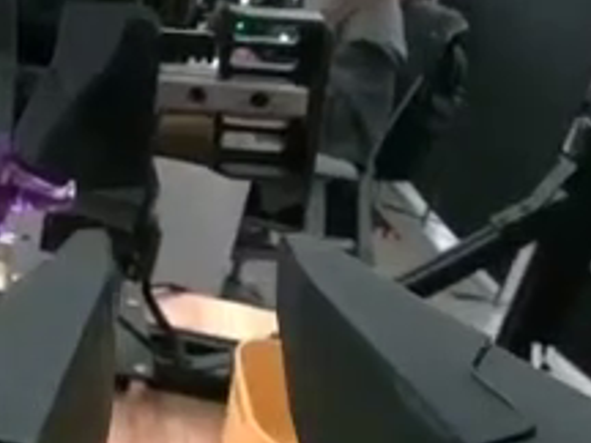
Nearer to camera: point [15, 105], or point [184, 436]?

point [15, 105]

What is the distance between point [181, 272] and point [176, 329], measured point to point in millimetres? Roughly is fine.

987 millimetres

Pick the farther one: point [545, 86] or point [31, 34].

point [545, 86]

Guess how far point [176, 329] is from the lens. Use millimetres. Roughly is fine.

791 millimetres

Is point [181, 272] or point [110, 211] the nearer one?

point [110, 211]

